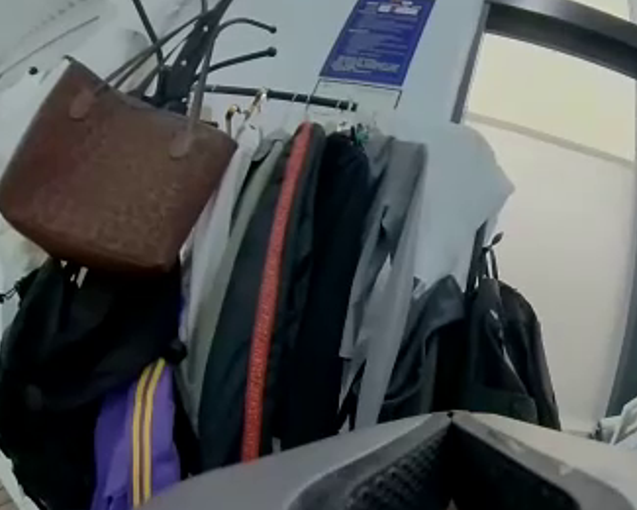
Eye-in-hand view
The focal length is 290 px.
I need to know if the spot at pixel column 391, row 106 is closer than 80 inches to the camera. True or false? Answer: True.
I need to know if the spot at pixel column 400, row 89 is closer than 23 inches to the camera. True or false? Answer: False.
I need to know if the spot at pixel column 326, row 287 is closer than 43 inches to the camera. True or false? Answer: True.
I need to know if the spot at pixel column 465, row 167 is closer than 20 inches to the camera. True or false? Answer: False.
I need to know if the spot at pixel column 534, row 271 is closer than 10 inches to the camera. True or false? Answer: False.
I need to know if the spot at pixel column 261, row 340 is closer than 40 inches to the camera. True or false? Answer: True.
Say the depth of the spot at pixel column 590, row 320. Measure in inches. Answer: Its depth is about 31.3 inches.
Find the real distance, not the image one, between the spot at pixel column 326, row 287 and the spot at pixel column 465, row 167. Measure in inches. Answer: About 16.8 inches apart.
